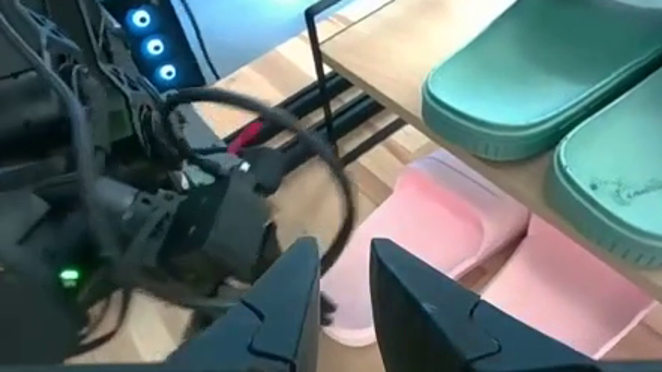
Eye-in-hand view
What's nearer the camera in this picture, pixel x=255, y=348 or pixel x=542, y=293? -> The closer one is pixel x=255, y=348.
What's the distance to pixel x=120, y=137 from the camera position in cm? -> Estimated at 32.1 centimetres.
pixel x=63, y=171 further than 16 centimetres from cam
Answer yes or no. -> yes
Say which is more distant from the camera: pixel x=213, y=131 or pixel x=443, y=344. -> Pixel x=213, y=131 is the farther one.
